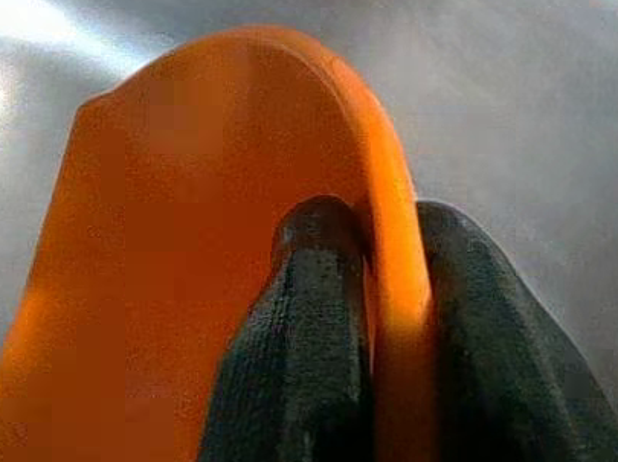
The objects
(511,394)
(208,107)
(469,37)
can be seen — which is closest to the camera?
(511,394)

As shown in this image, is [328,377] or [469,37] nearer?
[328,377]

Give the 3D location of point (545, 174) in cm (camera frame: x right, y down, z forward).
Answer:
(11.8, -2.9, 30.0)

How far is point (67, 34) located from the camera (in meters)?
0.30

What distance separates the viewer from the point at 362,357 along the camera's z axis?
0.06 metres

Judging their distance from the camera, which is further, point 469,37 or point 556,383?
point 469,37

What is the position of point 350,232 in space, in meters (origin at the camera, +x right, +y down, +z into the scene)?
(0.005, 0.000, 0.079)

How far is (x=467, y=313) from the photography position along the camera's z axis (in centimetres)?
6.4

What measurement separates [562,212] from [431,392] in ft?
0.88

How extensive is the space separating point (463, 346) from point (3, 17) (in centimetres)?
30.5

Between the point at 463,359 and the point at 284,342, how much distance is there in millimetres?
18

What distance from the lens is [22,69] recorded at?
294mm

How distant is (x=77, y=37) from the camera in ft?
0.99

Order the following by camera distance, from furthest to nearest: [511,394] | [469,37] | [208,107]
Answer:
1. [469,37]
2. [208,107]
3. [511,394]

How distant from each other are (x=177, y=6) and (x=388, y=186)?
24.8 centimetres

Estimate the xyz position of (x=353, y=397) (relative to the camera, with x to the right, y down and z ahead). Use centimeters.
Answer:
(0.4, 1.5, 5.8)

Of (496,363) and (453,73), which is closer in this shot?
(496,363)

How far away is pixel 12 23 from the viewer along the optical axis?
0.29 m

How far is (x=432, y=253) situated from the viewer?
0.07 m

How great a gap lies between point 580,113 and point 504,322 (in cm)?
24.3

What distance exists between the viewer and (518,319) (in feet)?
0.21

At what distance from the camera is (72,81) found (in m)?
0.30
